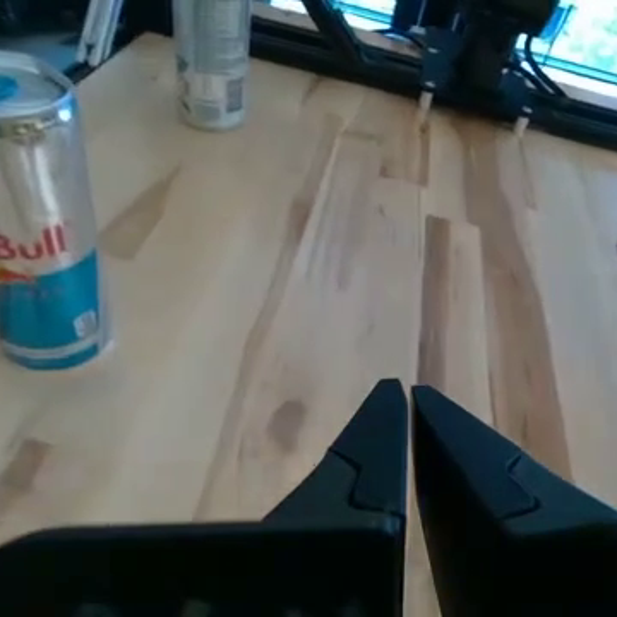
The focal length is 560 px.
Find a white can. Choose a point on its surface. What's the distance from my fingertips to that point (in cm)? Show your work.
Where the fingertips would meet: at (420, 405), depth ≈ 10.9 cm
White can: at (206, 50), depth ≈ 41.9 cm
Ahead = object depth - fingertip depth = 41.9 - 10.9 = 31.0 cm
Right of the fingertips ≈ -13.2 cm
Down from the fingertips ≈ -21.5 cm
Straight-line distance = √(ahead² + right² + down²) = √(31.0² + (-13.2)² + (-21.5)²) = 40.0 cm
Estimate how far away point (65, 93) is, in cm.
20.7
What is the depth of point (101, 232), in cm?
35.1
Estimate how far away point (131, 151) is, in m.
0.421
